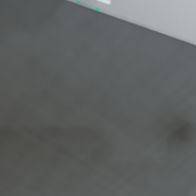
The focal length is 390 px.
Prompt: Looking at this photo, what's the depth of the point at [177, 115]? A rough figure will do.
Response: around 13 centimetres

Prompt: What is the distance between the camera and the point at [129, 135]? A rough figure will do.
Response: around 13 centimetres

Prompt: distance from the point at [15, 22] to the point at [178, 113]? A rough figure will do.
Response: around 6 centimetres

